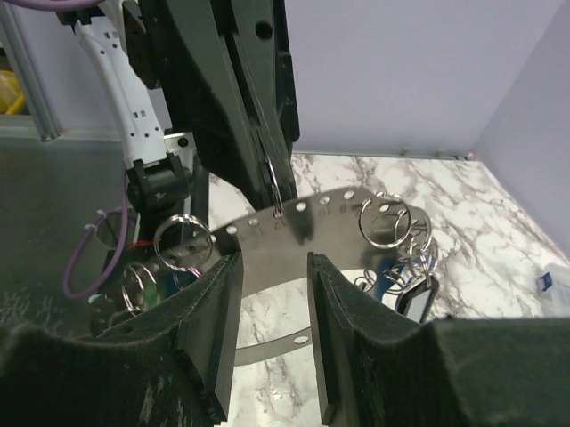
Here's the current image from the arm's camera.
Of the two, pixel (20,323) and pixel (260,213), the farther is pixel (20,323).
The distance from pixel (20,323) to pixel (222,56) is 0.49 metres.
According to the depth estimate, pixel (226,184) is 0.71 metres from the camera.
